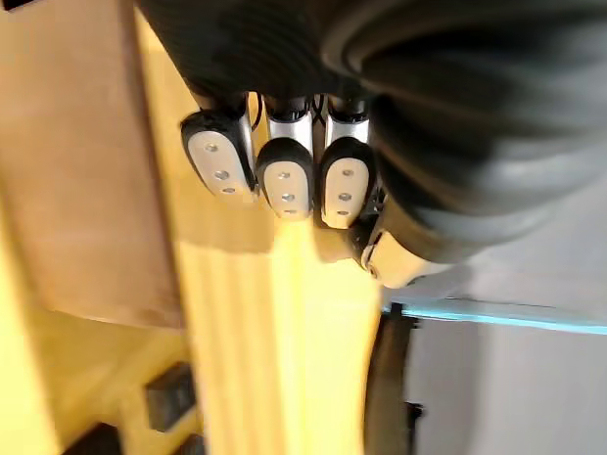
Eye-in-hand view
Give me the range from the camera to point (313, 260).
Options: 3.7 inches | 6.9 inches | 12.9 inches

6.9 inches

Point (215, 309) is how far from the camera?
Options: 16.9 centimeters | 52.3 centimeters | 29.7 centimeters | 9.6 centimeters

16.9 centimeters

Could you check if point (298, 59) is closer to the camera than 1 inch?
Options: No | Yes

No

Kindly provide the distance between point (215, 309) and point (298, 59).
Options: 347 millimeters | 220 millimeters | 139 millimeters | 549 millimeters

139 millimeters

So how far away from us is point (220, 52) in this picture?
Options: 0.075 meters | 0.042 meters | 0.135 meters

0.075 meters

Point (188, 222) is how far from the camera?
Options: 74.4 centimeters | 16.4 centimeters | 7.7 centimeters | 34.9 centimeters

16.4 centimeters

